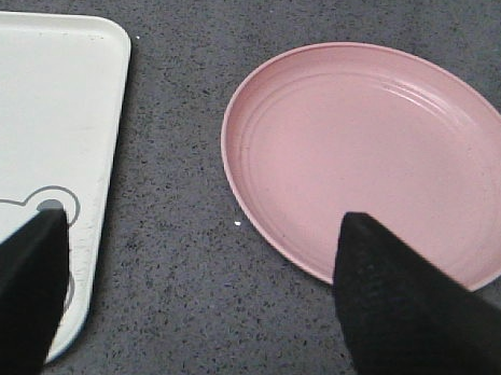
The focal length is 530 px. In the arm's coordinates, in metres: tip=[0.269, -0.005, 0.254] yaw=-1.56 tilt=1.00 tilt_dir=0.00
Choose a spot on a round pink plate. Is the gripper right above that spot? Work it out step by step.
Round pink plate: pixel (379, 155)
Spot straight below the gripper: below the image
Error right in the image ≈ 0.128 m
Error up in the image ≈ 0.150 m
Image right, in the arm's axes = (cos(yaw), sin(yaw)) = (cos(-1.56), sin(-1.56)) = (0.011, -1.000)
Image up, in the arm's axes = (-sin(yaw), cos(yaw)) = (1.000, 0.011)
Move = error right · image right + error up · image up = 0.128 · (0.011, -1.000) + 0.150 · (1.000, 0.011) = (0.151, -0.126) m
Goal = tip + move = (0.269, -0.005) + (0.151, -0.126) = (0.420, -0.131) m
Distance to move = √(0.151² + (-0.126)²) = 0.197 m
Lined up (within 0.02 m)? 0.197 ≥ 0.02, so no
